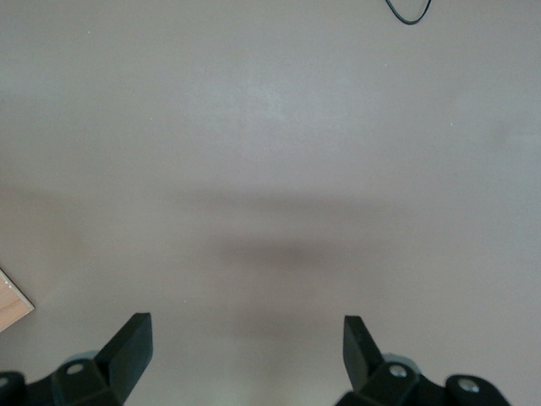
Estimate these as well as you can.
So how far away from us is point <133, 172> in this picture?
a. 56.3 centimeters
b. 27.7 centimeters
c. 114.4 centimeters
a
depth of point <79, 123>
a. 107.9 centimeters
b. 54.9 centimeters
b
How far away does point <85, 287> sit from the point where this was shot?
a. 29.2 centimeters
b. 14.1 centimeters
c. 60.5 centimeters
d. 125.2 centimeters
c
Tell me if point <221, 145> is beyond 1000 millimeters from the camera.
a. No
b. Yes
a
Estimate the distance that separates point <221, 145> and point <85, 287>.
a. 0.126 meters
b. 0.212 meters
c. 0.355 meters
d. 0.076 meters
c
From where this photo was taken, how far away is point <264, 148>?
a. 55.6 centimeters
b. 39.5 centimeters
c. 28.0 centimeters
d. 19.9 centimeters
a
